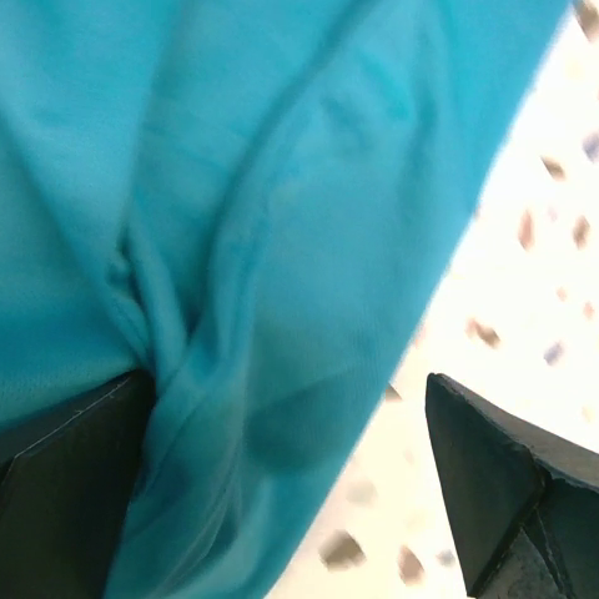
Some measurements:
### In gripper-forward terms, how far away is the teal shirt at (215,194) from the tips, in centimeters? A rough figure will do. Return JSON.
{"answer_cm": 3}

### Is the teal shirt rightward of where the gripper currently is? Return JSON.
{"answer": false}

